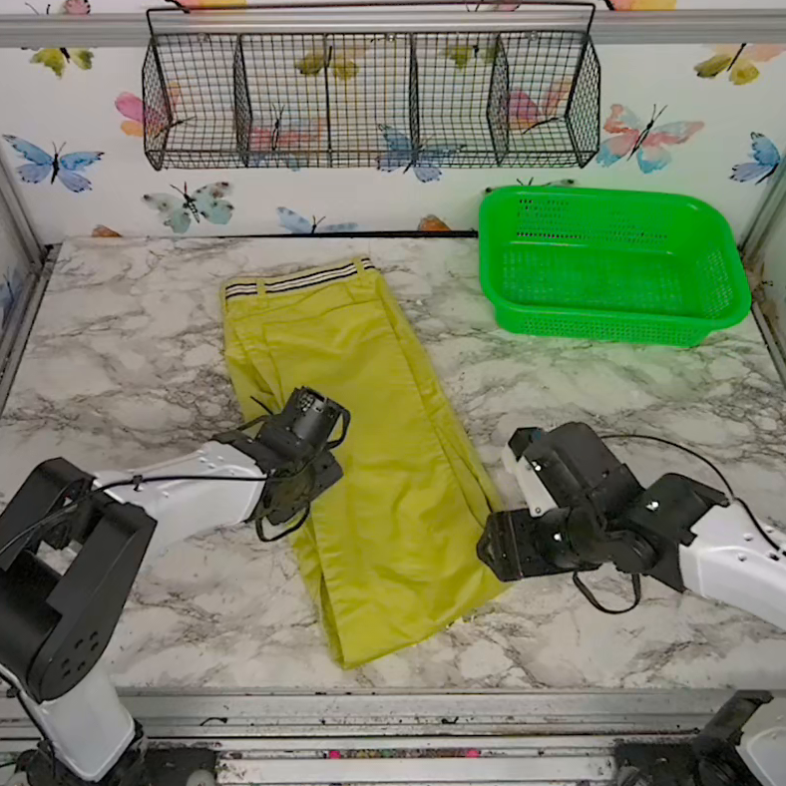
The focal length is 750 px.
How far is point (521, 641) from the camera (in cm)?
85.0
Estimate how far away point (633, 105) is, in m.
1.088
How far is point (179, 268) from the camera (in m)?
1.218
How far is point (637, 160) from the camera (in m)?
1.163
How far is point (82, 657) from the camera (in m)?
0.483
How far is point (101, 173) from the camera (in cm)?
115.8
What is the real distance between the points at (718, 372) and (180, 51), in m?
0.862
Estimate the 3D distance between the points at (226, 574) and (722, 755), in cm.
54.0
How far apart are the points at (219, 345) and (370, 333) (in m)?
0.222
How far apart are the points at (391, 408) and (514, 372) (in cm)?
19.4
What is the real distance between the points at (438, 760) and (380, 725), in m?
0.072
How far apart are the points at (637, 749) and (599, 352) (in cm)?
52.5
